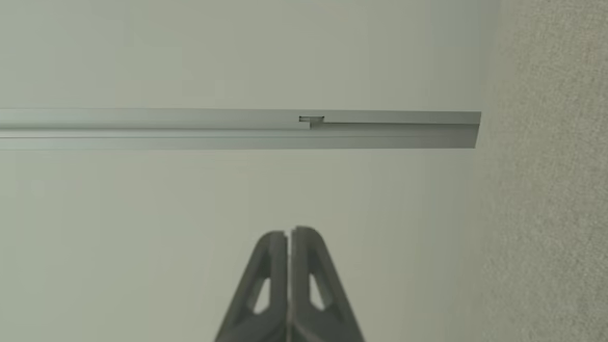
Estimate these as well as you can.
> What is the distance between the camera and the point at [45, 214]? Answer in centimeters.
approx. 77.8 cm
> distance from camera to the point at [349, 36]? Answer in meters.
approx. 0.672 m
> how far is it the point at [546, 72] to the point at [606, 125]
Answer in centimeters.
approx. 7.0 cm
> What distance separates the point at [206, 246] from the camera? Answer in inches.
approx. 31.9 in
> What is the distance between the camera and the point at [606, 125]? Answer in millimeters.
approx. 230 mm
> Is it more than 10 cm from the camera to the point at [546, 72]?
yes
